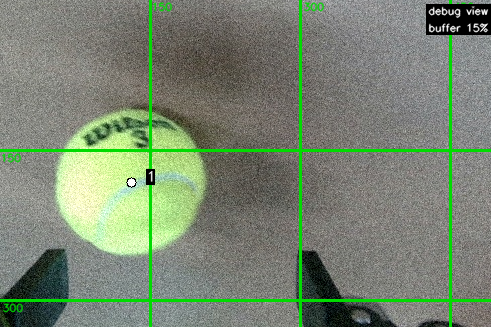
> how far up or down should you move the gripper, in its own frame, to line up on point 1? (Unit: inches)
up: 1.5 in
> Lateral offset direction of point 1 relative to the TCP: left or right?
left
